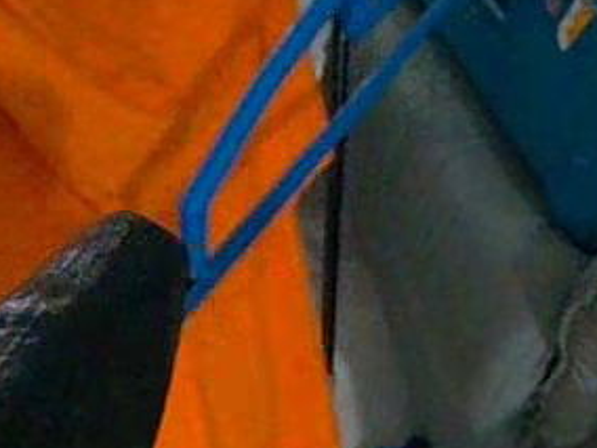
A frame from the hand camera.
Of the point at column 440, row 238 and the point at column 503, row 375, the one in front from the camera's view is the point at column 503, row 375.
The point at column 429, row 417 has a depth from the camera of 34.8 in.
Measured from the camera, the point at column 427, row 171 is 32.2 in away.
